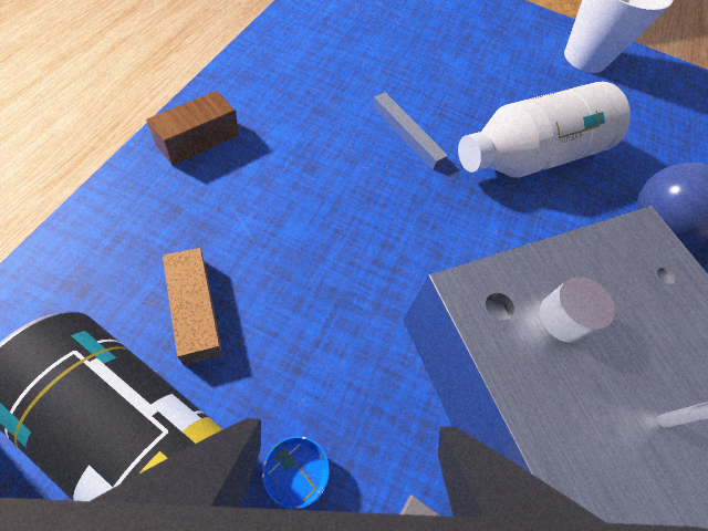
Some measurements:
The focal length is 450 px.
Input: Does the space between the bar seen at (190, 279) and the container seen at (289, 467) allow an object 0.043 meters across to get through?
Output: yes
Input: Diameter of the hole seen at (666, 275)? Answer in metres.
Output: roughly 0.012 meters
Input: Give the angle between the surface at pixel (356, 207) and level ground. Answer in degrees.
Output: roughly 0 deg
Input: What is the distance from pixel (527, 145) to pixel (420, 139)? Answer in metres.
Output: roughly 0.090 meters
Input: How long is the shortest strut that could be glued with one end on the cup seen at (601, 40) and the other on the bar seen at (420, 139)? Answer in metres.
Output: roughly 0.222 meters
